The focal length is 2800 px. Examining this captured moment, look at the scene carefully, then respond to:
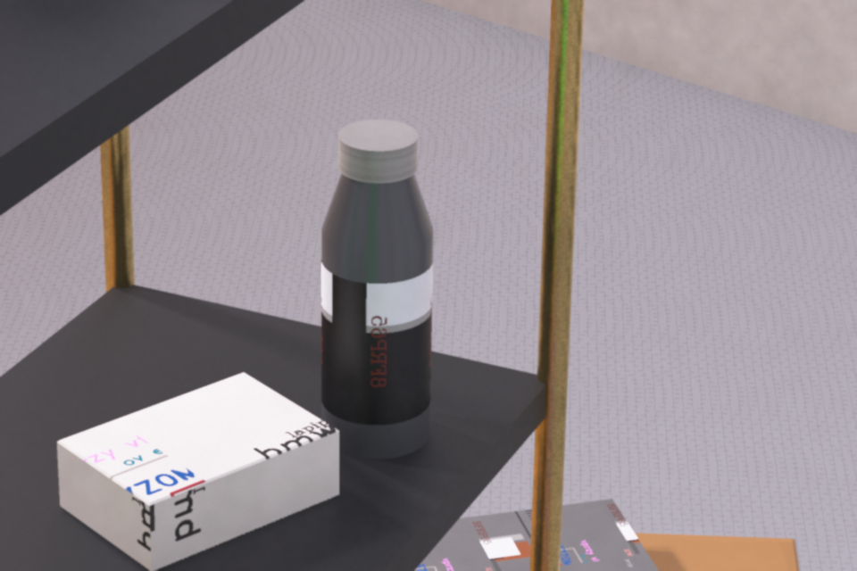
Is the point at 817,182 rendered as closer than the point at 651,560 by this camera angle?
No

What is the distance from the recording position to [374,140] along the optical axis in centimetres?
104.0

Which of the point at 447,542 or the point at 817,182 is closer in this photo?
the point at 447,542

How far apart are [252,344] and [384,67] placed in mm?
2909

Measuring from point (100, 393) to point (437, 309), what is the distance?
224.0 cm

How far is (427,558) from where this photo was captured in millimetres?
1468

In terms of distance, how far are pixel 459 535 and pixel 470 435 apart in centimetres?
39.6

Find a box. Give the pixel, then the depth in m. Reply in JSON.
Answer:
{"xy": [198, 470], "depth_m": 1.014}

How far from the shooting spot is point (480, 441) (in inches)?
43.16

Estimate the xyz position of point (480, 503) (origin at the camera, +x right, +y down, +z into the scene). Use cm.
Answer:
(5.5, 23.1, 295.4)

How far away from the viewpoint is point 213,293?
338.8cm

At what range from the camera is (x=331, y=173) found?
3714mm

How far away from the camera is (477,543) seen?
1.482 metres

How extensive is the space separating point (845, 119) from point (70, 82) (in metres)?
3.194

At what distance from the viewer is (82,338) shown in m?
1.169

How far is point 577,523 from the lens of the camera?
1502 millimetres

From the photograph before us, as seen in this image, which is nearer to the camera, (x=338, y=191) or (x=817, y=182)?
(x=338, y=191)

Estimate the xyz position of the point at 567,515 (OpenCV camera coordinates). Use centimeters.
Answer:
(7.5, 12.4, 151.0)
